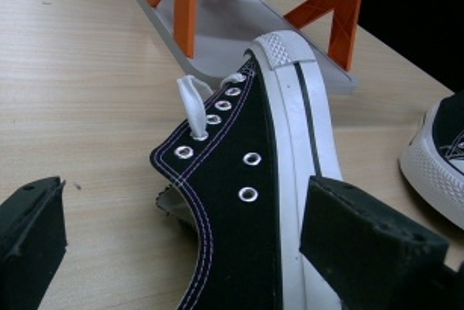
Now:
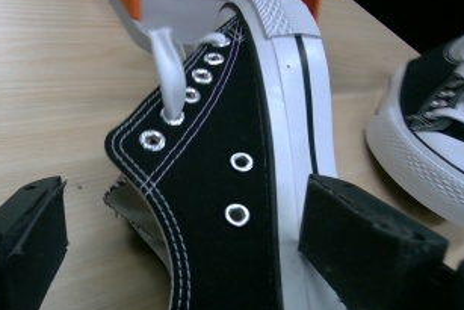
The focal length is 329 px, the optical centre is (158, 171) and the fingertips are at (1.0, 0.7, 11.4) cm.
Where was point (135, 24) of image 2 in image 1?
[189, 62]
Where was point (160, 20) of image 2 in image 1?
[210, 59]
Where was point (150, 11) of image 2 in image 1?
[202, 51]
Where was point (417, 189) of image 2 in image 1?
[451, 211]
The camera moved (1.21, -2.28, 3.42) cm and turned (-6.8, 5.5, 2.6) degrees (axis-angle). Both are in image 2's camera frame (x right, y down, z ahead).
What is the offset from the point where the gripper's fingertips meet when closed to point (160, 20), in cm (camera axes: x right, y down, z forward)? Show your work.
In image 1: (210, 59)
Lens distortion: small, but the parallax is too slight for a reliable depth
Depth by eye ≈ 29.5 cm
Right of the camera = (x - centre x) * depth / focal length = (160 - 158) * 29.5 / 329 = 0.2 cm
Down from the camera = (y - centre y) * depth / focal length = (20 - 171) * 29.5 / 329 = -13.5 cm
Offset = (right, down, depth) - fingertips = (0.2, -13.5, 29.5) - (1.0, 0.7, 11.4) = (-0.8, -14.2, 18.1) cm
If I closed now, would that point be between the fingertips? no
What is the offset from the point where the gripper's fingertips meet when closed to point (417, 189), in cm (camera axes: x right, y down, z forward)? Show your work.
In image 1: (451, 211)
Lens distortion: small
Without the rotation = (451, 211) rotated by (6.8, -5.5, -2.6) degrees = (398, 159)
Shift in y = 159 - 189 = -30 px
Pixels from centre = 159 - 171 = -12 px
Depth = (focal length * move down - pixels from centre * move ahead) / shift = (329 * (-2.28) - (-12) * 3.42) / (-30) = (-750.12 - (-41.04)) / (-30) = -709.08 / (-30) = 23.6 cm
Right of the camera ≈ 18.8 cm
Down from the camera ≈ 1.4 cm
Offset = (right, down, depth) - fingertips = (18.8, 1.4, 23.6) - (1.0, 0.7, 11.4) = (17.8, 0.7, 12.2) cm
If I closed now, would that point be between the fingertips? no
